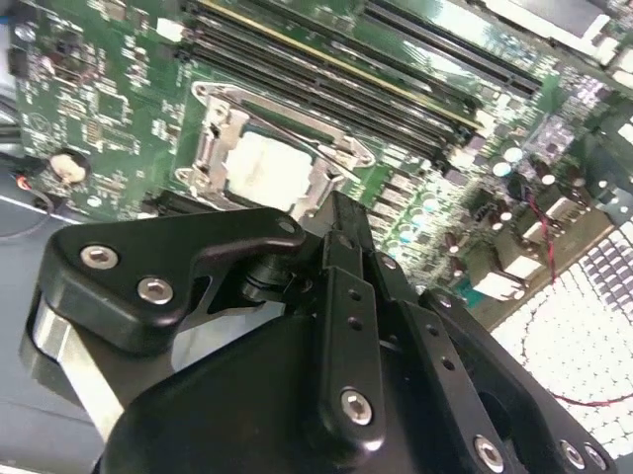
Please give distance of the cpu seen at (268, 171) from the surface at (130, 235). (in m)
0.148 m
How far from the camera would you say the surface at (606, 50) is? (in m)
0.118 m
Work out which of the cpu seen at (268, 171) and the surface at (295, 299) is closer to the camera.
the surface at (295, 299)
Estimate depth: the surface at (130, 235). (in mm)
79 mm
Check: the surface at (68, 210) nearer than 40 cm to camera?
yes
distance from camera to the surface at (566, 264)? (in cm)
20.9 cm
